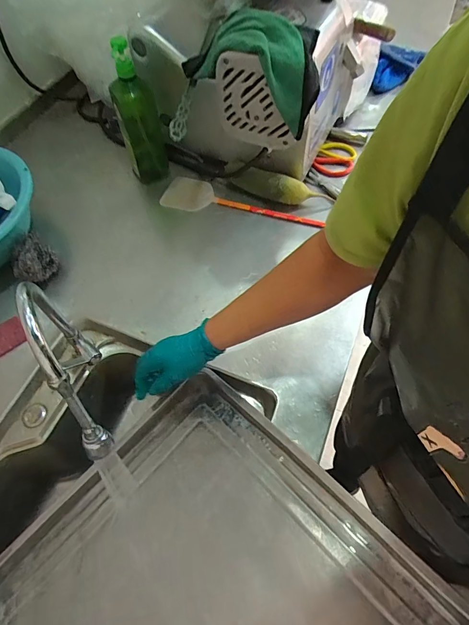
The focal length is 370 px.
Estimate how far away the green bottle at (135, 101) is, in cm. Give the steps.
Edge pixels: (113, 37), (158, 181)
Real size ≈ 31.5 cm
Apparent size = √((158 − 113)² + (181 − 37)²) = 151 px
Distance = focal length × real size / apparent size = 370 × 31.5 / 151 = 77.2 cm
